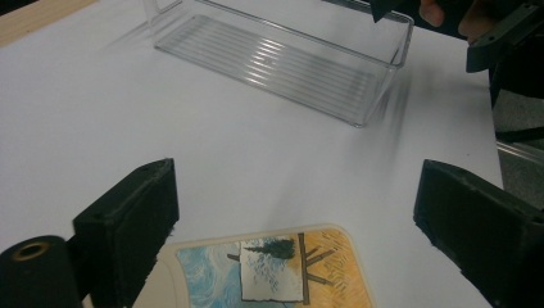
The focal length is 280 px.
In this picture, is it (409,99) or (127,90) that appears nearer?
(127,90)

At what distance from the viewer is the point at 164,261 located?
0.179 meters

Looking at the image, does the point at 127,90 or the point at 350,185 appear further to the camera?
the point at 127,90

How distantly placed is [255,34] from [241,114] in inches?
5.85

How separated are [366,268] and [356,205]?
0.049m

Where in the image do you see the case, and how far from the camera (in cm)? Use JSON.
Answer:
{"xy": [270, 272], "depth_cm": 18.3}

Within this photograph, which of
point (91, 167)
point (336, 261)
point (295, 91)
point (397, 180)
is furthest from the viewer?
point (295, 91)

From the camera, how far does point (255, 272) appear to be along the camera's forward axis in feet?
0.597

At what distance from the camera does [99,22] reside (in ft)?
1.105

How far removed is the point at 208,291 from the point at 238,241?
0.119 ft

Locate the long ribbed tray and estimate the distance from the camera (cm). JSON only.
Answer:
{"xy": [390, 39], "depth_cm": 33.3}

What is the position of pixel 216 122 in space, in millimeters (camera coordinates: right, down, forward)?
(-52, -30, 260)

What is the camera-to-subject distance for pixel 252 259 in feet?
0.612

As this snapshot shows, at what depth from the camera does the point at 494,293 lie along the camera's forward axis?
2.72 inches

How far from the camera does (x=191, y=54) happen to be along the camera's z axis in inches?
12.50

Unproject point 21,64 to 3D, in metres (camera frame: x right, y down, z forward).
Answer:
(-0.249, -0.089, 0.275)

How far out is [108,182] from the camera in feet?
0.686

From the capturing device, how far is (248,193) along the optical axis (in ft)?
0.717

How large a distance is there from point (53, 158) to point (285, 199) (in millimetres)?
184
